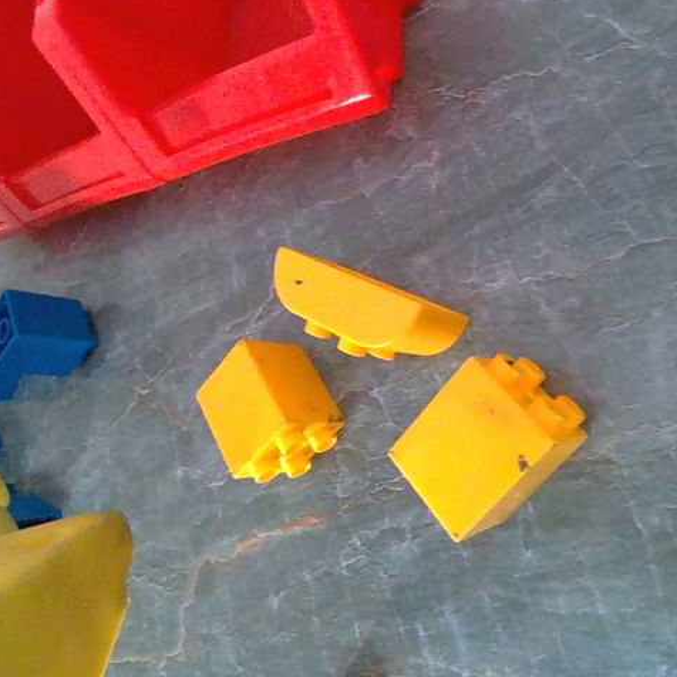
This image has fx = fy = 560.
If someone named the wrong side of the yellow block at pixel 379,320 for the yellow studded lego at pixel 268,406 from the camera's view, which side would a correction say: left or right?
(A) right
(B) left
B
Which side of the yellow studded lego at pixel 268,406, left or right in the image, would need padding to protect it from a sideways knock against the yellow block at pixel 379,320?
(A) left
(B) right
B
